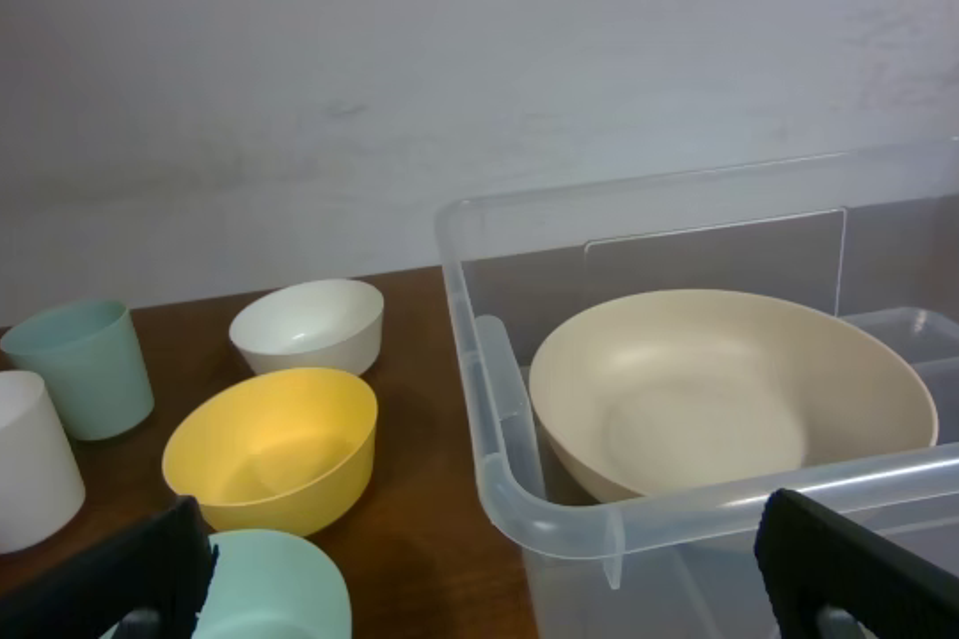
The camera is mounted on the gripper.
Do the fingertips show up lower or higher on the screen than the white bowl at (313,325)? lower
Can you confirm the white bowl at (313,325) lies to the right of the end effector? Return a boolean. false
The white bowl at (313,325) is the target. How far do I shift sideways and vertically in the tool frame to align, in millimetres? 154 left; 151 down
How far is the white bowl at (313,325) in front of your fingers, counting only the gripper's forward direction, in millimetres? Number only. 376
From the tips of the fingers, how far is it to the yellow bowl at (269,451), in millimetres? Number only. 317
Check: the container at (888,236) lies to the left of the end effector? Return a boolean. false
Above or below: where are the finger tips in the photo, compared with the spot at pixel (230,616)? above
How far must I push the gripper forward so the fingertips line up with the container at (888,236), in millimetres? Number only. 335
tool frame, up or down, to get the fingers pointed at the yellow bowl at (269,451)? down
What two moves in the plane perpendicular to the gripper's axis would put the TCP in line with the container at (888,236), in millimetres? 292 right; 57 down
